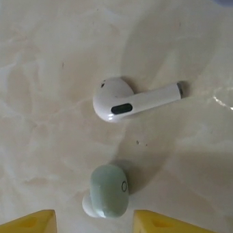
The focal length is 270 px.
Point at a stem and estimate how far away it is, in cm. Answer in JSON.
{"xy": [133, 98], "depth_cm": 9.0}
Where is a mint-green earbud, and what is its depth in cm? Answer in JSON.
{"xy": [107, 190], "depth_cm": 10.3}
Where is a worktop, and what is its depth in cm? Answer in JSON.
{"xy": [11, 37], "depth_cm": 14.2}
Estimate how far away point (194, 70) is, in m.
0.09
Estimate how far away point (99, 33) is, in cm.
10.7
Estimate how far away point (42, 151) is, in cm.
14.3
